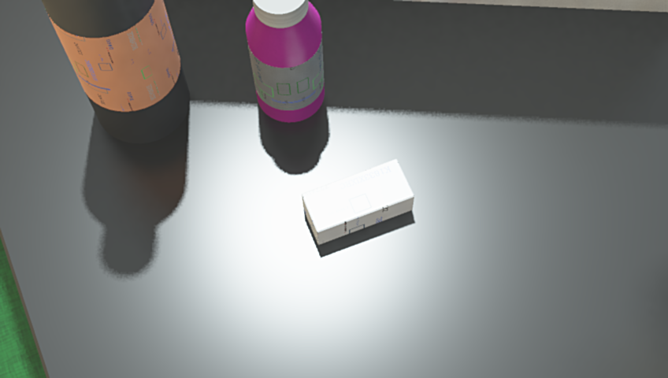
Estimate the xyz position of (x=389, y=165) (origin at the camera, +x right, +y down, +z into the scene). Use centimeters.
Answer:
(3.3, -1.4, 57.3)

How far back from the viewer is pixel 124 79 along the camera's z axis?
0.54 meters

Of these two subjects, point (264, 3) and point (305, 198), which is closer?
point (264, 3)

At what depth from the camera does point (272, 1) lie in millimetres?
521

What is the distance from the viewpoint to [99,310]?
559 mm

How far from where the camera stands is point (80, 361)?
54.6 cm

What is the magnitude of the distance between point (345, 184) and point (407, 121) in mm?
69

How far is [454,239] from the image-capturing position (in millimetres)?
574

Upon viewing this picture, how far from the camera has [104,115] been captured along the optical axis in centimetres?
58.2

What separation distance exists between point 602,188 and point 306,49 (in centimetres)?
19.7

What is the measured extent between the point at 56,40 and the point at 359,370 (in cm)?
29.5

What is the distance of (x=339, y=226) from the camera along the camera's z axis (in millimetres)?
561

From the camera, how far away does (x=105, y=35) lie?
19.67 inches

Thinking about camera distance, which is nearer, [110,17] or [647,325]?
[110,17]

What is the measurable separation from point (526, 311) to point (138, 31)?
26.4 cm

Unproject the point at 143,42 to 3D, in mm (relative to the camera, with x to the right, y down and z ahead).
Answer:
(-102, -78, 520)
